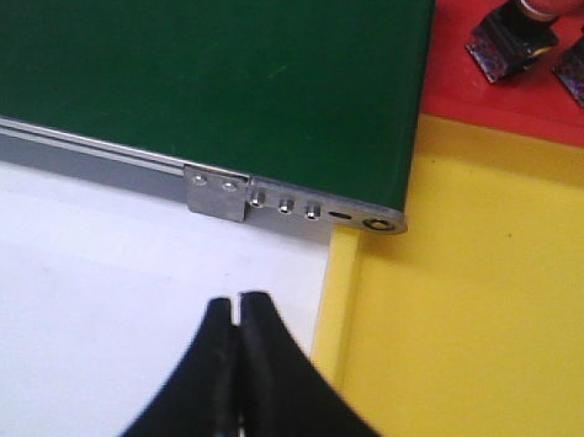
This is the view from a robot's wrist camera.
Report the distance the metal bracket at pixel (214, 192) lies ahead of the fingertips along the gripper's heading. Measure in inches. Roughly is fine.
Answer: 8 in
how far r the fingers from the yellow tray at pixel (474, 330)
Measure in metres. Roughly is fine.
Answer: 0.26 m
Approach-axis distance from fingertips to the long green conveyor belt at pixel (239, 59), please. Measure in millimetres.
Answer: 224 mm
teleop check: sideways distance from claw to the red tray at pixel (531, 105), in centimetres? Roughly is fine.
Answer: right: 18 cm
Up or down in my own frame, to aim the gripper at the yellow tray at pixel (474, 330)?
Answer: down
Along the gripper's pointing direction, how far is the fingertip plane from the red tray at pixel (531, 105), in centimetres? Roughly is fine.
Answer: 29 cm
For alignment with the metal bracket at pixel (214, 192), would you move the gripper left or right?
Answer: left
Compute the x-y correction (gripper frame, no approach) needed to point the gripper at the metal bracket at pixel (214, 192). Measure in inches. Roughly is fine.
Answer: left: 1 in and down: 2 in
